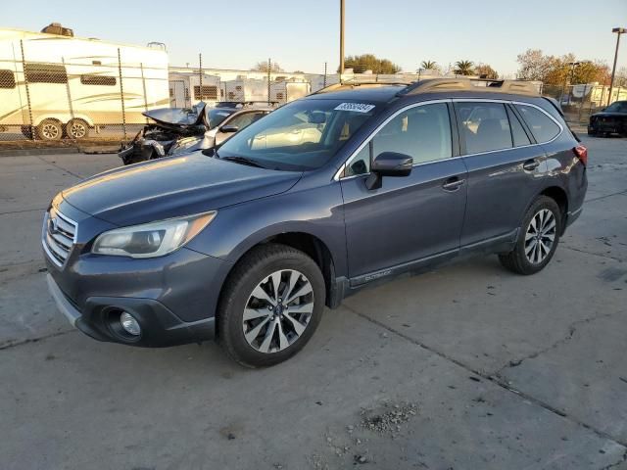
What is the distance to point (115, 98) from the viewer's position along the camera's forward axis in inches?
732

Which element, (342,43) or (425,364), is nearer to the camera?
(425,364)

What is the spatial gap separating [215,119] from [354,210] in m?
7.60

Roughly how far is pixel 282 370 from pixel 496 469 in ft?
4.46

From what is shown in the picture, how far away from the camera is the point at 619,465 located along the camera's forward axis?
245cm

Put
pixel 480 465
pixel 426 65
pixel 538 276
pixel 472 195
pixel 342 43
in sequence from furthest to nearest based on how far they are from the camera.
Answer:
pixel 426 65, pixel 342 43, pixel 538 276, pixel 472 195, pixel 480 465

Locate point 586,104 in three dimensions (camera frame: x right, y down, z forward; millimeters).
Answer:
(22110, -10598, 40969)

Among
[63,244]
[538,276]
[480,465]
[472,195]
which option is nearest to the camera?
[480,465]

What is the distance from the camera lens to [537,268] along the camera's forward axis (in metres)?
4.90

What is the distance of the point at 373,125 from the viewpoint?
3.53m

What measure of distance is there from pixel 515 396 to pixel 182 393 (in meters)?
1.96

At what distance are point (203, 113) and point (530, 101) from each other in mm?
6716

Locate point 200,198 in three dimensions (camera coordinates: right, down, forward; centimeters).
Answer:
(-66, -21, 294)

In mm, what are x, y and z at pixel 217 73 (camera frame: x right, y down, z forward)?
(-5615, -9473, 29719)

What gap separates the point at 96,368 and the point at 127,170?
4.71ft

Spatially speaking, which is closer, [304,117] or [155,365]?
[155,365]

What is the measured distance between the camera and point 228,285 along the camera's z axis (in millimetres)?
2928

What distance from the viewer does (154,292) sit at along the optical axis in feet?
8.87

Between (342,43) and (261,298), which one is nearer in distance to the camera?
(261,298)

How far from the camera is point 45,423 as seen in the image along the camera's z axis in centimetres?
267

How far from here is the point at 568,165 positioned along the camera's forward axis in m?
4.86

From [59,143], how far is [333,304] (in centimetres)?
1490

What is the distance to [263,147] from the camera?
157 inches
